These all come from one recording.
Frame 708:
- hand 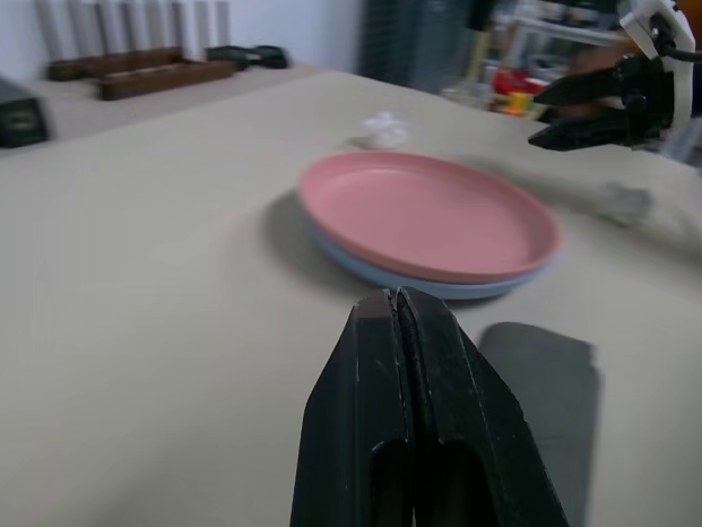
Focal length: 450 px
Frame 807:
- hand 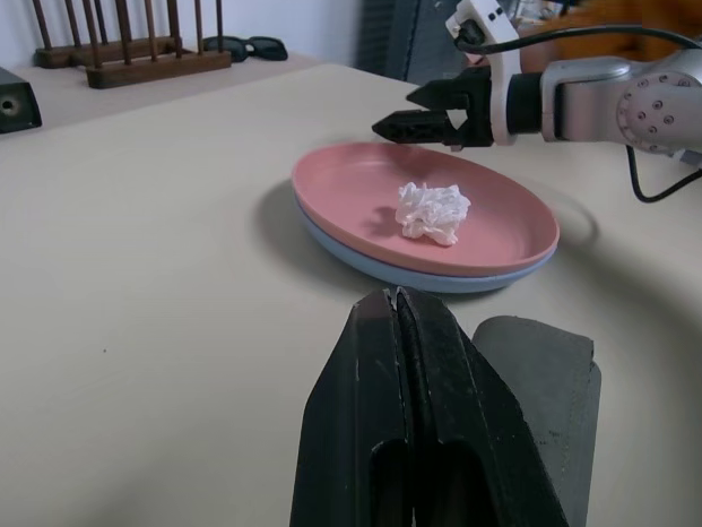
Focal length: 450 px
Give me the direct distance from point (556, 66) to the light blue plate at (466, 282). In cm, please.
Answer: ~20.4 centimeters
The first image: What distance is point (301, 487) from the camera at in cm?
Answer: ~5.5 centimeters
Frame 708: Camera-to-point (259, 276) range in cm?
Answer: ~27.9 centimeters
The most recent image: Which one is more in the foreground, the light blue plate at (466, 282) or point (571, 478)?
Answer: Point (571, 478)
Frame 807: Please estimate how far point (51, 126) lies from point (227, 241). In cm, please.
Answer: ~26.2 centimeters
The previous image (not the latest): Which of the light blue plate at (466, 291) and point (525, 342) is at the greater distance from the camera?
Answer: The light blue plate at (466, 291)
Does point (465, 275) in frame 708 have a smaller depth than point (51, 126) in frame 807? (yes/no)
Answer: Yes
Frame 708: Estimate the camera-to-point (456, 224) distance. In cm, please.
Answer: ~35.0 centimeters
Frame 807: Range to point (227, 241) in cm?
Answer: ~29.2 centimeters
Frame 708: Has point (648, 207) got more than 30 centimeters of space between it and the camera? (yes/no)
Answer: Yes
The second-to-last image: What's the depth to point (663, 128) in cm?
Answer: ~34.4 centimeters
